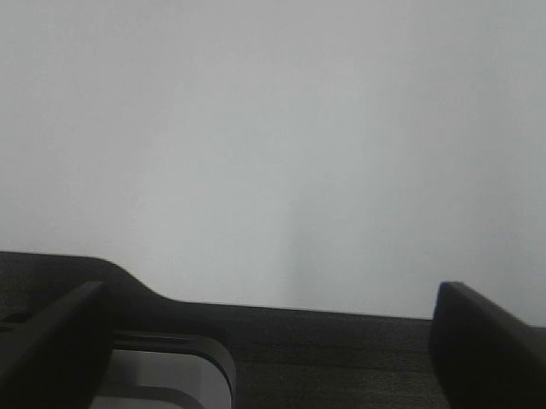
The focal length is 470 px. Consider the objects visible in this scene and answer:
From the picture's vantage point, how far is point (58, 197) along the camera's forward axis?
30.8 centimetres

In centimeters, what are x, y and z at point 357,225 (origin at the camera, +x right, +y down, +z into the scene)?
(5.5, 1.4, 30.9)

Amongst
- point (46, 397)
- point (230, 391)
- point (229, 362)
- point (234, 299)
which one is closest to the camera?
point (46, 397)

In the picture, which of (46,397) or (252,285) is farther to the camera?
(252,285)

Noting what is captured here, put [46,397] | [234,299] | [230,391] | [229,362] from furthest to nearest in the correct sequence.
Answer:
[229,362], [230,391], [234,299], [46,397]

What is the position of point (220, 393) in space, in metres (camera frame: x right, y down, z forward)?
(-0.066, 0.240, 0.604)

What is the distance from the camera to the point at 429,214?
30.9 cm

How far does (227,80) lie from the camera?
313mm

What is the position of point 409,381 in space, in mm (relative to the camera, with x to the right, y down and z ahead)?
(262, 339, 913)

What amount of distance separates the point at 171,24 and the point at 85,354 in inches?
10.53

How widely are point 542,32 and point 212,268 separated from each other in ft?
0.891

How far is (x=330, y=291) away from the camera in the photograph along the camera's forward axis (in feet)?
1.003

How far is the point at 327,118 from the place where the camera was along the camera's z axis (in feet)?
1.024

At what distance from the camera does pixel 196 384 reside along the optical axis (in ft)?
1.994

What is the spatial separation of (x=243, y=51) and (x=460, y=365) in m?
0.260

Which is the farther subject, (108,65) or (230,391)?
(230,391)

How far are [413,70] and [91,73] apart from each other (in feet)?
0.707

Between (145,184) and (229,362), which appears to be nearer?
(145,184)

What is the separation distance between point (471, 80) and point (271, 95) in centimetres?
13.4

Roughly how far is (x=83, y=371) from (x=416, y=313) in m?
0.248

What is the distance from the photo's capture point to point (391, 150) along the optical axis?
311 millimetres

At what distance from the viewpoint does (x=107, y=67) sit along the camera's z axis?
0.313m

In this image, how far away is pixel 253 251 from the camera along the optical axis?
0.307 metres
